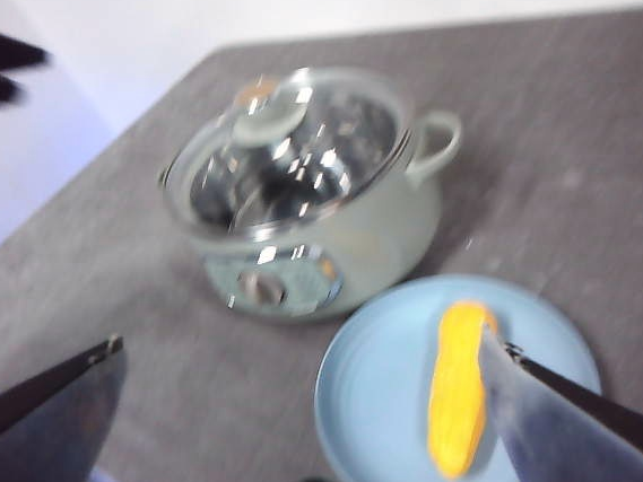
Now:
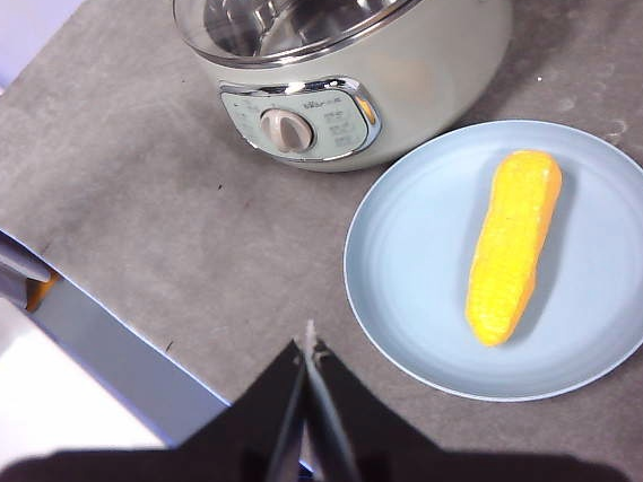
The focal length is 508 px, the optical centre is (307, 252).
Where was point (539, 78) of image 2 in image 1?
[469, 243]
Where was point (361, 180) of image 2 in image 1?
[324, 330]
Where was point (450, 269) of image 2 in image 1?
[410, 408]
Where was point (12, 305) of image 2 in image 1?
out of view
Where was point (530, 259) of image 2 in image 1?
[476, 395]
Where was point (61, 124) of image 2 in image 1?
[45, 284]
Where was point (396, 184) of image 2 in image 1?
[357, 332]
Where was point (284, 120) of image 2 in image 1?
[258, 282]
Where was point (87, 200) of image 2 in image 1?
[66, 354]
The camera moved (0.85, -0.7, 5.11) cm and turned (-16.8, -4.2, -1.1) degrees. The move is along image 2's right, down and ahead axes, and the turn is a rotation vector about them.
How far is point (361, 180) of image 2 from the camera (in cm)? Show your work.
Match in image 1: (324, 330)
Lens distortion: small
Without the rotation = (324, 330) rotated by (16.8, 4.2, 1.1) degrees = (362, 181)
Parallax in x = 362 - 361 = 1 px, too small to triangulate
Estimated depth: about 42.5 cm
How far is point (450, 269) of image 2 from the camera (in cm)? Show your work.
Match in image 1: (410, 408)
Lens distortion: small
Without the rotation = (410, 408) rotated by (16.8, 4.2, 1.1) degrees = (443, 258)
Parallax in y = 258 - 269 = -11 px
Pixels from centre = 258 - 252 = 6 px
Depth = (focal length * move down - pixels from centre * move ahead) / parallax = (508 * (-0.7) - 6 * 5.11) / (-11) = (-355.6 - 30.66) / (-11) = -386.26 / (-11) = 35.1 cm
